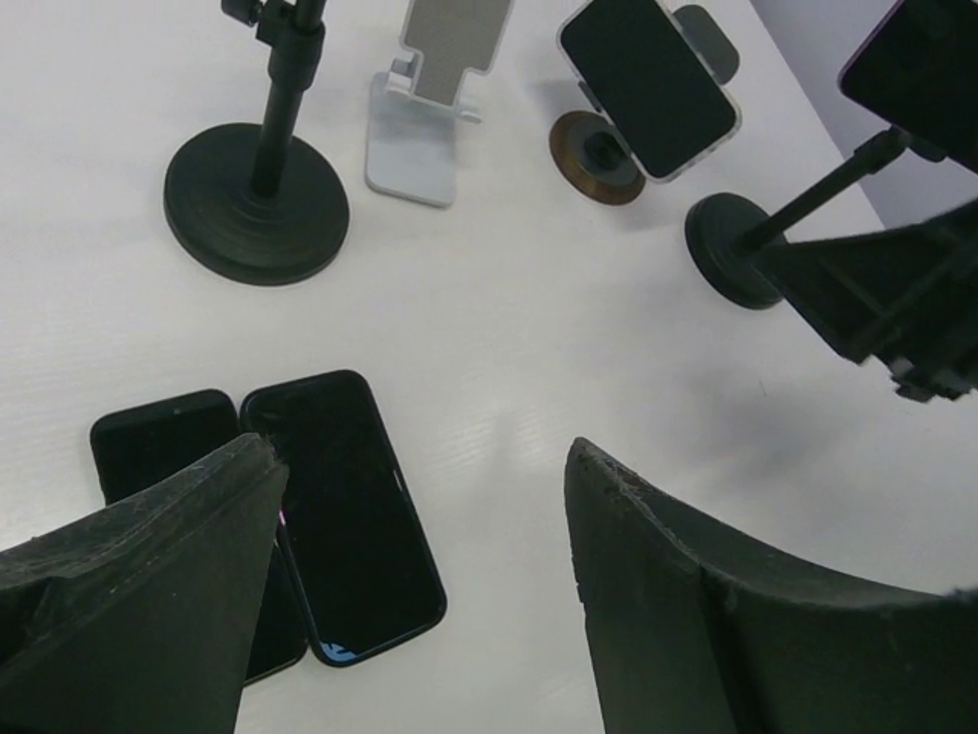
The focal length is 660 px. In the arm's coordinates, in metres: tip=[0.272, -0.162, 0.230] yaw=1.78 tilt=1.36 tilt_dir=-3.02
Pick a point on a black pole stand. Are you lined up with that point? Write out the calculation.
Black pole stand: pixel (257, 205)
Where the gripper would land if lowered vertically: (270, 583)
Gap right in the picture: about -0.038 m
Gap up in the picture: about 0.212 m
Picture right, in the arm's axes = (cos(yaw), sin(yaw)) = (cos(1.78), sin(1.78)) = (-0.208, 0.978)
Picture up, in the arm's axes = (-sin(yaw), cos(yaw)) = (-0.978, -0.208)
Move = gap right * picture right + gap up * picture up = -0.038 * (-0.208, 0.978) + 0.212 * (-0.978, -0.208) = (-0.199, -0.081) m
Goal = tip + move = (0.272, -0.162) + (-0.199, -0.081) = (0.073, -0.243) m
Distance to move = sqrt((-0.199)^2 + (-0.081)^2) = 0.215 m
Lined up (within 0.02 m)? 0.215 >= 0.02, so no
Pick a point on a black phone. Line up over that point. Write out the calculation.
Black phone: pixel (148, 439)
Where the gripper would land if lowered vertically: (270, 583)
Gap right in the picture: about -0.070 m
Gap up in the picture: about 0.064 m
Picture right, in the arm's axes = (cos(yaw), sin(yaw)) = (cos(1.78), sin(1.78)) = (-0.208, 0.978)
Picture up, in the arm's axes = (-sin(yaw), cos(yaw)) = (-0.978, -0.208)
Move = gap right * picture right + gap up * picture up = -0.070 * (-0.208, 0.978) + 0.064 * (-0.978, -0.208) = (-0.048, -0.082) m
Goal = tip + move = (0.272, -0.162) + (-0.048, -0.082) = (0.224, -0.244) m
Distance to move = sqrt((-0.048)^2 + (-0.082)^2) = 0.095 m
Lined up before moving (within 0.02 m)? 0.095 >= 0.02, so no
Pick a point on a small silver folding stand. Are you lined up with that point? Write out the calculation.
Small silver folding stand: pixel (451, 37)
Where the gripper would land if lowered vertically: (270, 583)
Gap right in the picture: about 0.061 m
Gap up in the picture: about 0.331 m
Picture right, in the arm's axes = (cos(yaw), sin(yaw)) = (cos(1.78), sin(1.78)) = (-0.208, 0.978)
Picture up, in the arm's axes = (-sin(yaw), cos(yaw)) = (-0.978, -0.208)
Move = gap right * picture right + gap up * picture up = 0.061 * (-0.208, 0.978) + 0.331 * (-0.978, -0.208) = (-0.336, -0.009) m
Goal = tip + move = (0.272, -0.162) + (-0.336, -0.009) = (-0.064, -0.171) m
Distance to move = sqrt((-0.336)^2 + (-0.009)^2) = 0.336 m
Lined up (within 0.02 m)? 0.336 >= 0.02, so no
